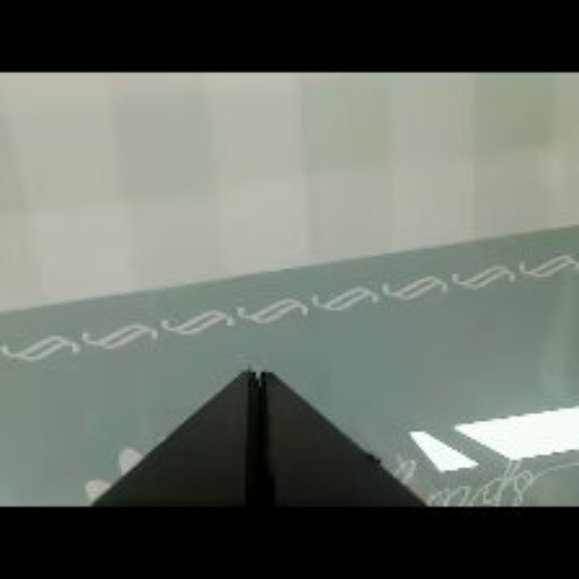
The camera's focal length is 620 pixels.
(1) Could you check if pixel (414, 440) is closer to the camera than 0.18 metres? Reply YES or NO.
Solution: NO.
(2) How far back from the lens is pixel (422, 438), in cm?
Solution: Somewhere near 32.4 centimetres.
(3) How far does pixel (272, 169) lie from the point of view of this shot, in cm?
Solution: Roughly 27.0 centimetres from the viewpoint.
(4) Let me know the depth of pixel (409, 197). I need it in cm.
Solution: It's roughly 28.5 centimetres from the lens.
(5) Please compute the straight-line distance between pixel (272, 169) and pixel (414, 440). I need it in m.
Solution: My estimate is 0.159 metres.
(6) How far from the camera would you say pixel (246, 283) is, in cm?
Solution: I'd say 28.3 centimetres.
